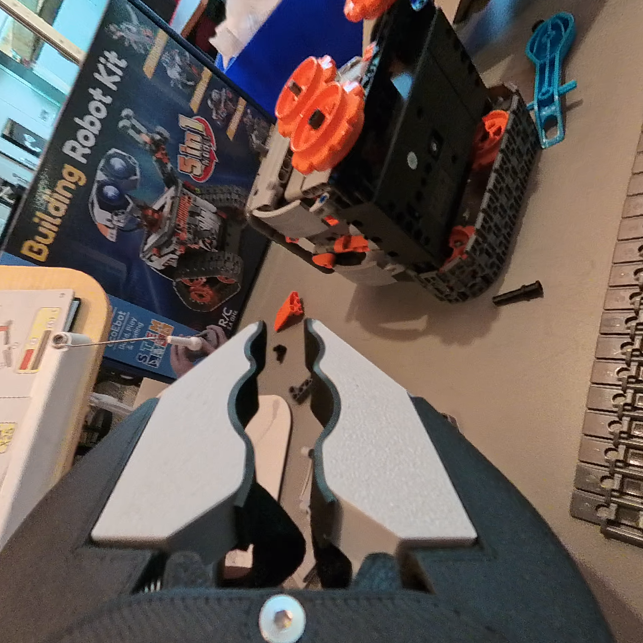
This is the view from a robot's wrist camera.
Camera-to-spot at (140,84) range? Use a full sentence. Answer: The camera is separated from the spot at (140,84) by 35.7 centimeters.
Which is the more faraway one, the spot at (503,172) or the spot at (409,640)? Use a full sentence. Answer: Measured from the camera, the farther of the spot at (503,172) and the spot at (409,640) is the spot at (503,172).
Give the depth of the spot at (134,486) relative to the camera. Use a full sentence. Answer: The depth of the spot at (134,486) is 6.5 centimeters.
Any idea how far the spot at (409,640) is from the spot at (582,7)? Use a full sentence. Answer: The direct distance between the spot at (409,640) and the spot at (582,7) works out to 36.7 centimeters.
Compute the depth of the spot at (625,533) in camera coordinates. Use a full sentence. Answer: The depth of the spot at (625,533) is 15.0 centimeters.
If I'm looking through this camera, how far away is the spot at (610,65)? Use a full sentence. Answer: From the viewpoint of this photo, the spot at (610,65) is 24.9 centimeters away.
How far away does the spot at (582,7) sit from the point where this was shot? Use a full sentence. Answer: The distance between the camera and the spot at (582,7) comes out to 28.1 centimeters.
